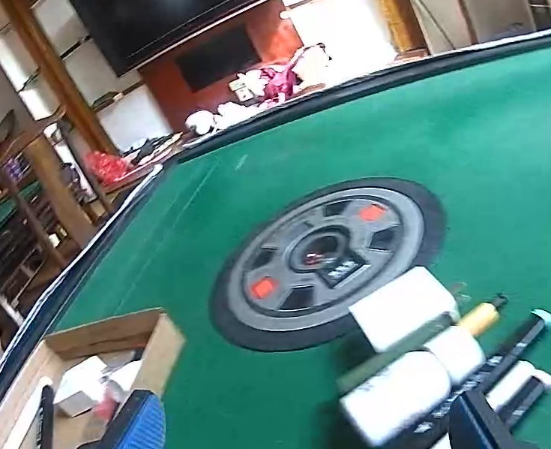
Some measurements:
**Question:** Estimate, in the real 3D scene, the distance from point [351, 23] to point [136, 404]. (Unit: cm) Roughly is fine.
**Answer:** 256 centimeters

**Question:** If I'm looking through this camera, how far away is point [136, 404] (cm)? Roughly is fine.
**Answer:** 10 centimeters

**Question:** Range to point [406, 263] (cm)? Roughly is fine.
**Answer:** 37 centimeters

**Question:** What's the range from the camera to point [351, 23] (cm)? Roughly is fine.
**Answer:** 235 centimeters

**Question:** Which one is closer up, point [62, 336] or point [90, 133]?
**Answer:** point [62, 336]

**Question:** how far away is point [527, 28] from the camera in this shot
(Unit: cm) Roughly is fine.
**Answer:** 195 centimeters

